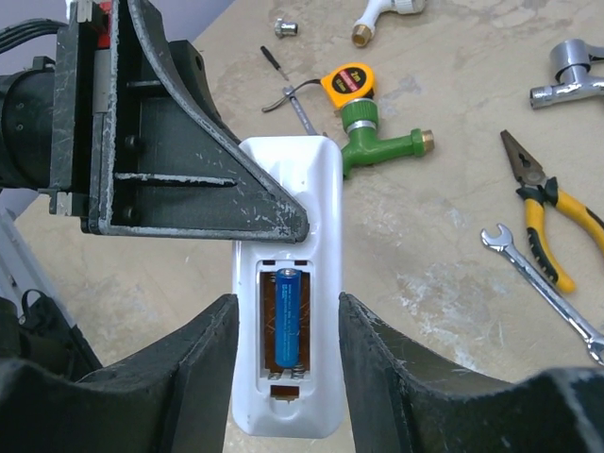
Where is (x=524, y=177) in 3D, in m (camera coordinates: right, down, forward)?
(0.197, -0.043, 0.368)

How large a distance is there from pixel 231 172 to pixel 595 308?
0.31m

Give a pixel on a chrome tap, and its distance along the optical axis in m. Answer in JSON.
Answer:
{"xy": [586, 76], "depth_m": 0.383}

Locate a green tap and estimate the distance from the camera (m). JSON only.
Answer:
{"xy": [369, 142], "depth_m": 0.421}

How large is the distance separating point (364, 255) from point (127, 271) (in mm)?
277

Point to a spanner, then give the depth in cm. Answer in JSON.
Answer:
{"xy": [548, 293], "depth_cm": 33.0}

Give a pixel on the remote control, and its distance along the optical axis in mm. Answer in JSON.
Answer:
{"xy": [300, 170], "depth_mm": 173}

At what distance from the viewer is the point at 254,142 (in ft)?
0.59

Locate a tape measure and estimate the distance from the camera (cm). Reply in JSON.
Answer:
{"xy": [348, 84], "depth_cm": 46.8}

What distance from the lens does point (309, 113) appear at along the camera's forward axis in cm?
49.4

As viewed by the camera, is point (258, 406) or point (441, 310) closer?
point (258, 406)

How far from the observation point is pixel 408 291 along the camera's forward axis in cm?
36.6

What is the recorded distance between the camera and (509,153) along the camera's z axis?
0.39m

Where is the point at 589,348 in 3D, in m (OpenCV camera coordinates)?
(0.213, 0.091, 0.305)

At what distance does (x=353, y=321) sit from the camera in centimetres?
11.5

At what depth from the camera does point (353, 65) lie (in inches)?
18.82

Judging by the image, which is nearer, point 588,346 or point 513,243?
point 588,346

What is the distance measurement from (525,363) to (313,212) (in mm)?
246

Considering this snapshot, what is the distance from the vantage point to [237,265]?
0.578 ft

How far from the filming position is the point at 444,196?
15.59 inches

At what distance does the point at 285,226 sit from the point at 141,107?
81 mm

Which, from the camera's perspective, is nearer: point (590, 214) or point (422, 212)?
point (590, 214)
